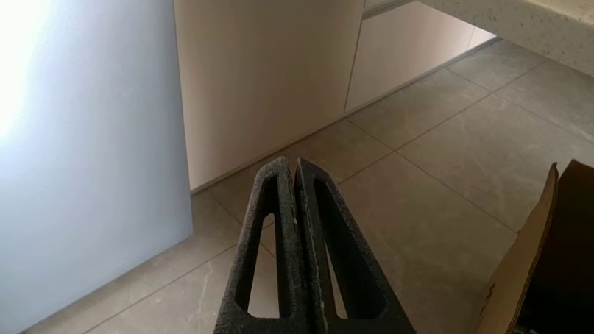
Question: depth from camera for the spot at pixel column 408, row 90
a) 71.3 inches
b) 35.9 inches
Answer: a) 71.3 inches

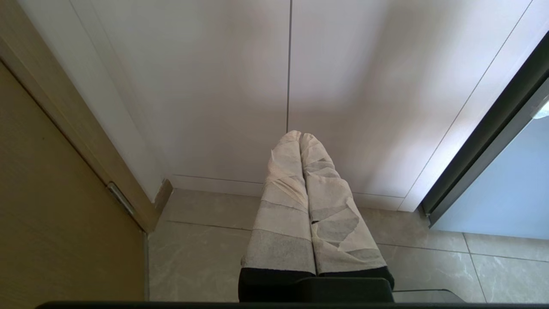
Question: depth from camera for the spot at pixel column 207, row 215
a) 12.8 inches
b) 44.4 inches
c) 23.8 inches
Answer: b) 44.4 inches

